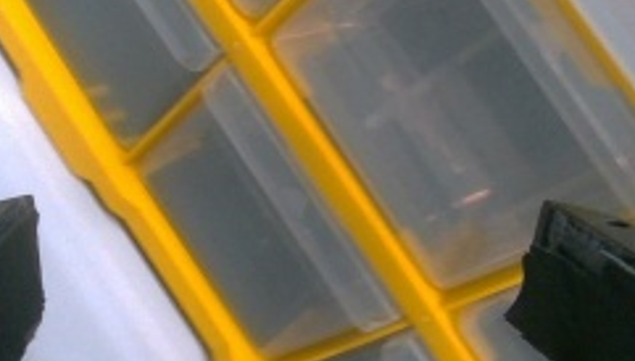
From this vantage point, how far off is the point @ (264, 233), in centimetres? Number only.
Answer:
24.4
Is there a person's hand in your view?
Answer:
No, there is no hand in view.
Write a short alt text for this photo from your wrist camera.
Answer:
A tilted, slightly blurry close-up of a yellow-framed organizer with clear plastic compartments, with dark gripper tips at the lower edges.
what is distance of pixel (586, 188) to the camera
(in centimetres) Number only.
Answer:
18.3
For this image, determine the depth of pixel (401, 175). (in centimetres) Number only.
Answer:
20.9
Find the distance between the point @ (264, 233) and pixel (454, 235). (in centimetres) Number only.
Answer:
7.8
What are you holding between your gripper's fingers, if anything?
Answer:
Nothing
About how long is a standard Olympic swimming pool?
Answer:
A standard Olympic swimming pool is 50 metres long.
